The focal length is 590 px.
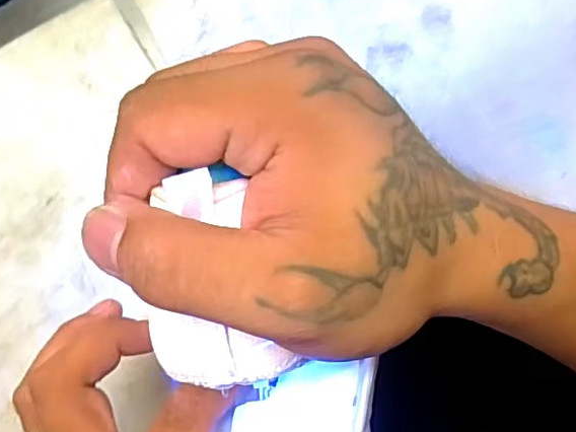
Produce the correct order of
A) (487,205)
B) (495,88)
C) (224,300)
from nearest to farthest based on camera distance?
(224,300), (487,205), (495,88)

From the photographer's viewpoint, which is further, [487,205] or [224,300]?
[487,205]

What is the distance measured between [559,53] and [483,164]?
8.0cm

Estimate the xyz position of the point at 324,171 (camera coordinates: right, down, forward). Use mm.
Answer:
(10, -11, 154)

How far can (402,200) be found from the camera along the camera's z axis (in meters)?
0.16

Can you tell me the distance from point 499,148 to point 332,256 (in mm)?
239

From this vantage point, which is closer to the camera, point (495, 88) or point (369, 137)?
point (369, 137)

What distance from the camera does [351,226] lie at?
0.15 m

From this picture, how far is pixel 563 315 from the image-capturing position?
18.3 cm

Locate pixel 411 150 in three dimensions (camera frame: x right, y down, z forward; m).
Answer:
(0.036, -0.019, 0.168)

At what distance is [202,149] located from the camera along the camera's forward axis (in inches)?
6.44

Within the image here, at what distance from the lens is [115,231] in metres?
0.16

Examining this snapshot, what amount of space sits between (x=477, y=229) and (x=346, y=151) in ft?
0.18

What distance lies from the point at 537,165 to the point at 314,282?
252mm

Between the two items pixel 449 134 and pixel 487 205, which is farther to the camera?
pixel 449 134

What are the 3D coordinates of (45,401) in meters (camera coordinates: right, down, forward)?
(-0.092, 0.072, 0.235)

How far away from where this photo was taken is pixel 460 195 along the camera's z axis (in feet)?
0.59

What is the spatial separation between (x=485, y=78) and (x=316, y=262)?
9.90 inches

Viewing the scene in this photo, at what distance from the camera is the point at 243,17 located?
0.38m

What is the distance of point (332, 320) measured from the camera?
0.15m

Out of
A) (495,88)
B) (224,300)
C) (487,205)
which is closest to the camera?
(224,300)

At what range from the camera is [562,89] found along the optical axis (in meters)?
0.34

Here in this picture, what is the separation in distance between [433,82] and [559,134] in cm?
8.2
